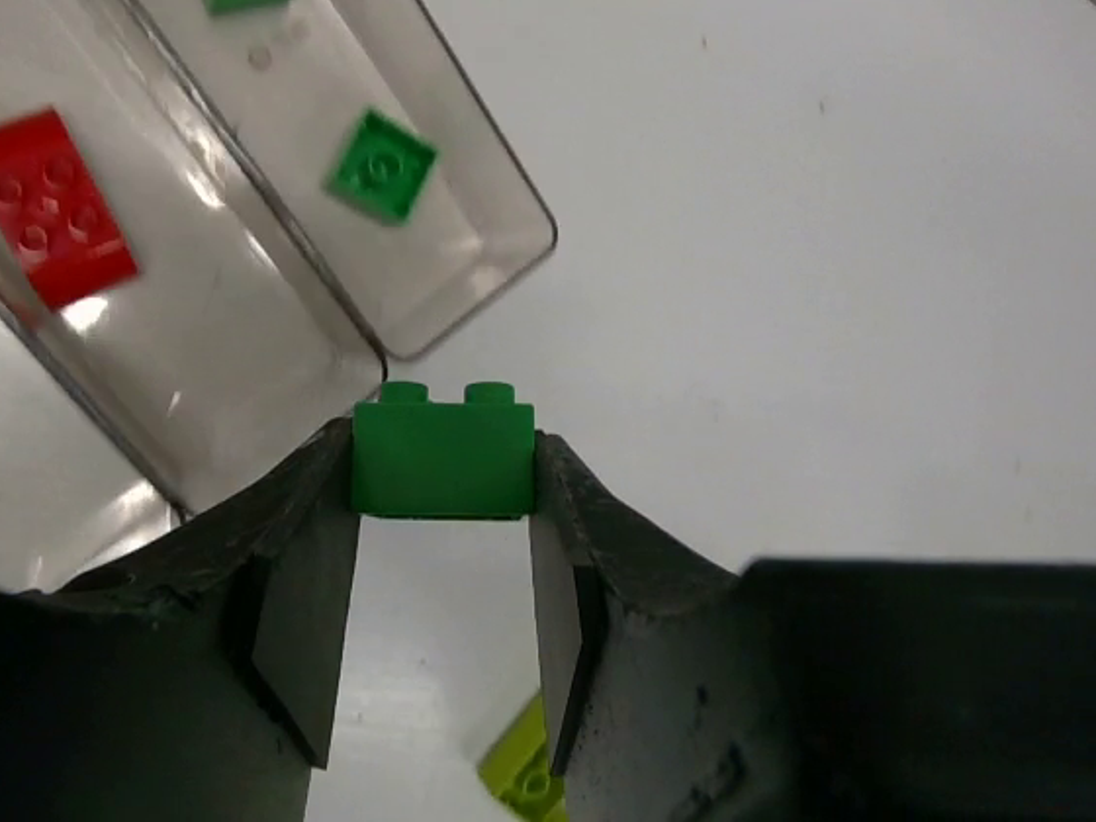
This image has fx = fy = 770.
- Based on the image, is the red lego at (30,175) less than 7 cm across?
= Yes.
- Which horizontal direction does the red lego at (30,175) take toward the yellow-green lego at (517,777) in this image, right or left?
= right
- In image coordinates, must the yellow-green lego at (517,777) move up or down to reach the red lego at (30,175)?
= up
